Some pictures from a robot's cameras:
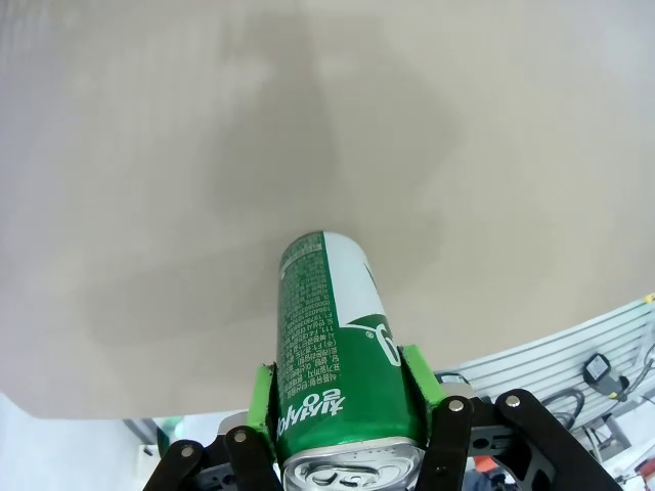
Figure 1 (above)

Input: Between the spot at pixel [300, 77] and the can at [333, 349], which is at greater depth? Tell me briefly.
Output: the spot at pixel [300, 77]
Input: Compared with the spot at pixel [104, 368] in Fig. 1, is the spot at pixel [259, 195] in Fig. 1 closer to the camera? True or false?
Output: true
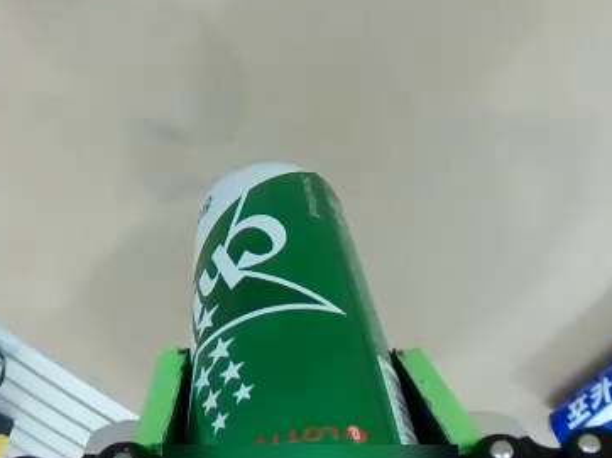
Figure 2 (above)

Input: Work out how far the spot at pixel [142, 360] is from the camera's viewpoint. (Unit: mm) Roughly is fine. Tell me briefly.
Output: It's about 304 mm away.
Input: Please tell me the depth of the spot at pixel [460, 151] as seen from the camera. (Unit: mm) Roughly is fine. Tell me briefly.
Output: Roughly 243 mm.
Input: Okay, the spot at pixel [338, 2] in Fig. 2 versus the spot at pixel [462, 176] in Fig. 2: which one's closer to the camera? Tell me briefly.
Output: It looks like the spot at pixel [338, 2] in Fig. 2 is nearer.
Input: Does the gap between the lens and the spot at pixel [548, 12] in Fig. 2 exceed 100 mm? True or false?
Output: true
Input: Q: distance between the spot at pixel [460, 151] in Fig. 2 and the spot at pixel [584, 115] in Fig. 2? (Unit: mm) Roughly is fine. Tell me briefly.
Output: I get 56 mm.
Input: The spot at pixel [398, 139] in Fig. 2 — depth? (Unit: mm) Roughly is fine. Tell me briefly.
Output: I'd estimate 239 mm.
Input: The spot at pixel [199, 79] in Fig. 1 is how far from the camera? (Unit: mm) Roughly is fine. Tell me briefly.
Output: The camera is 155 mm from the spot at pixel [199, 79] in Fig. 1.
